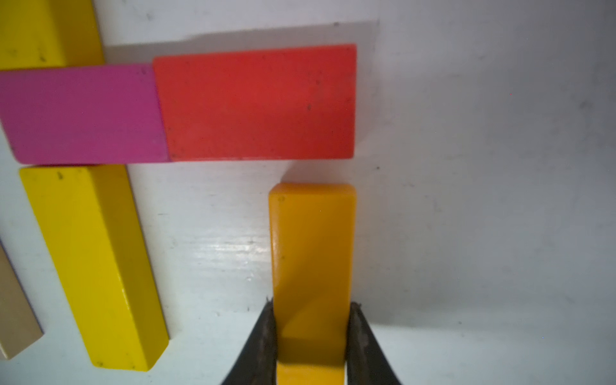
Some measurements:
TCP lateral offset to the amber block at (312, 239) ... 0.3 centimetres left
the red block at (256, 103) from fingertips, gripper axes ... 2.0 centimetres left; 8.1 centimetres up; 0.6 centimetres forward
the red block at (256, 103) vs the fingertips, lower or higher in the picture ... higher
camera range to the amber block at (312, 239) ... 7.3 centimetres
